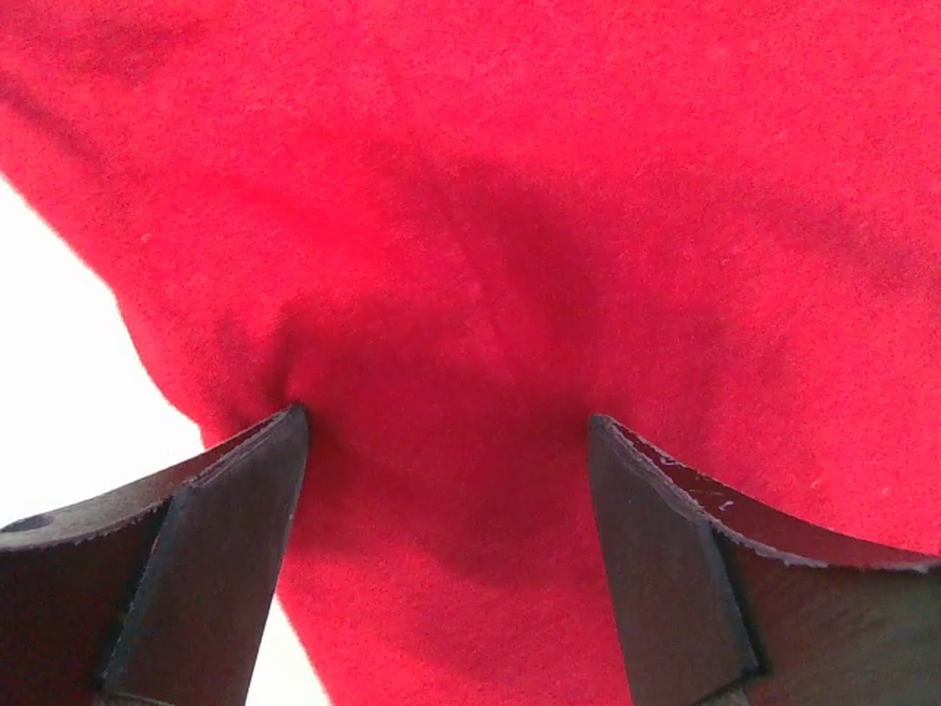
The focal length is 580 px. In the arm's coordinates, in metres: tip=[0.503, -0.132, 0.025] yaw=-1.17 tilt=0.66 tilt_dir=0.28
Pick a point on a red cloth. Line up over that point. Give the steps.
Red cloth: pixel (459, 227)
Going straight down, the gripper lands at: (445, 425)
Gap right in the picture: about 0.003 m
Gap up in the picture: about 0.050 m
Picture right, in the arm's axes = (cos(yaw), sin(yaw)) = (cos(-1.17), sin(-1.17)) = (0.390, -0.921)
Picture up, in the arm's axes = (-sin(yaw), cos(yaw)) = (0.921, 0.390)
Move = gap right * picture right + gap up * picture up = 0.003 * (0.390, -0.921) + 0.050 * (0.921, 0.390) = (0.047, 0.017) m
Target = tip + move = (0.503, -0.132) + (0.047, 0.017) = (0.550, -0.115) m
Length of the move = sqrt(0.047^2 + 0.017^2) = 0.050 m
Lined up to begin with (within 0.02 m)? 0.050 >= 0.02, so no
